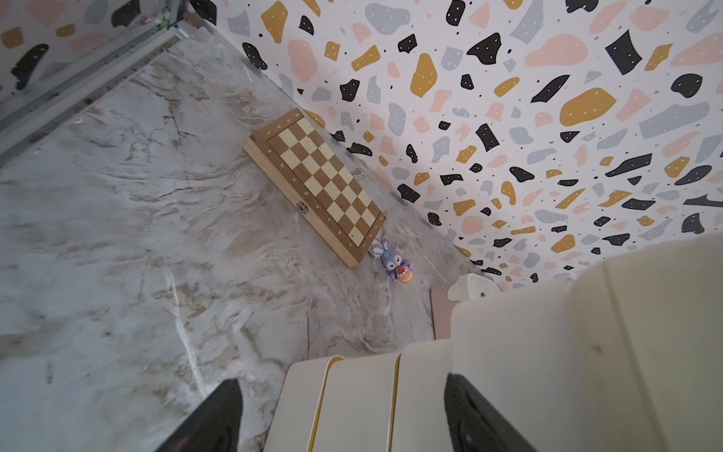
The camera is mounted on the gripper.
From the camera's viewpoint, the closer of the spot at column 305, row 60 and the spot at column 52, row 49 is the spot at column 52, row 49.
The camera is separated from the spot at column 624, row 60 by 401 mm.
As the crow flies, the spot at column 624, row 60 to the spot at column 244, row 69 is 555 mm.
The distance between the lens and the spot at column 421, row 387 is 186 mm.
From the camera, the spot at column 460, row 103 is more distant than the spot at column 327, row 348 by 108 mm.
In camera coordinates, the spot at column 244, row 69 has a depth of 456 mm.
The spot at column 327, row 348 lies at a distance from the spot at column 305, row 60 of about 440 mm.
